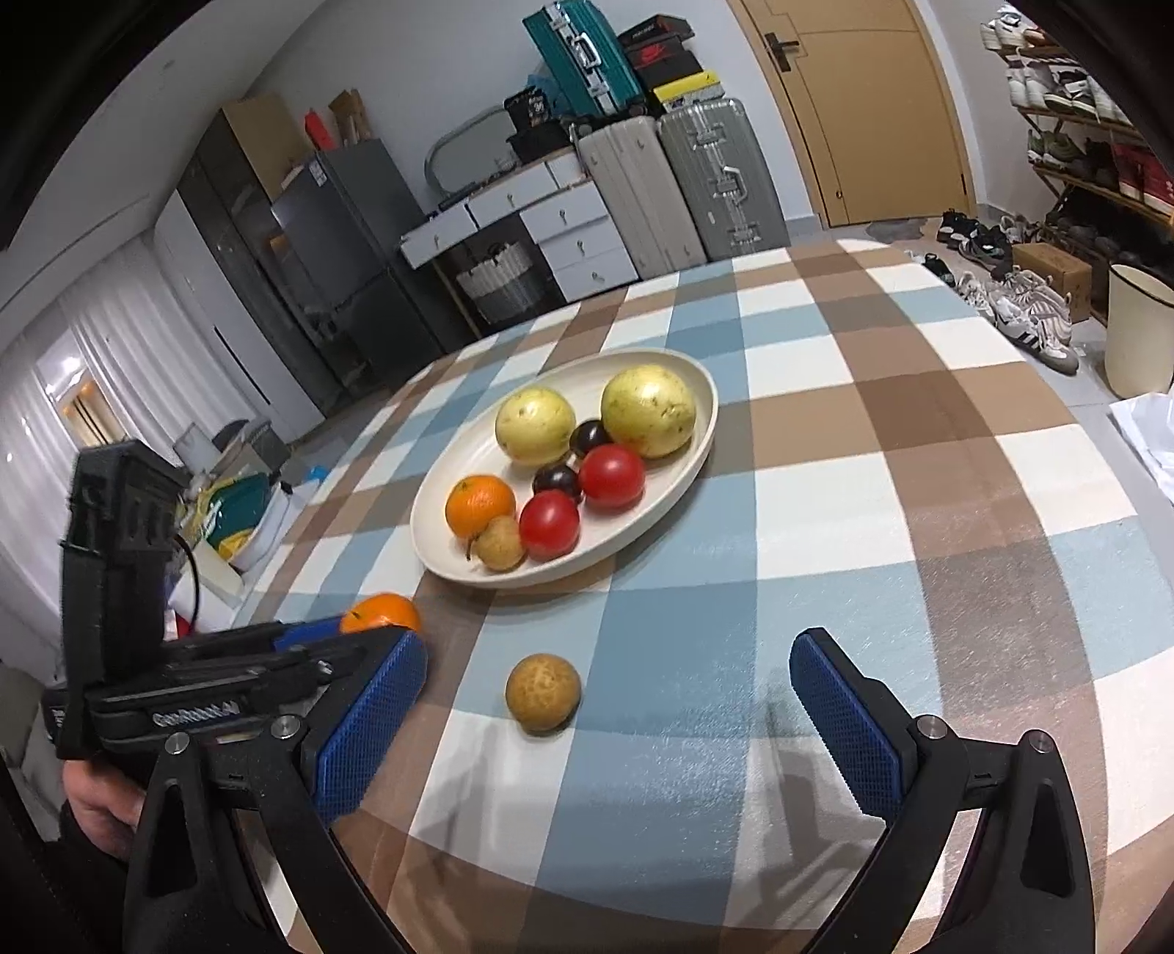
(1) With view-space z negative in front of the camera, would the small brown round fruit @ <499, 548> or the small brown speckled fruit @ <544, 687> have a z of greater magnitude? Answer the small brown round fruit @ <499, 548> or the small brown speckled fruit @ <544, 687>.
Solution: the small brown round fruit
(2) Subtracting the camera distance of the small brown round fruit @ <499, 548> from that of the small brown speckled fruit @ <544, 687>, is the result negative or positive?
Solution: negative
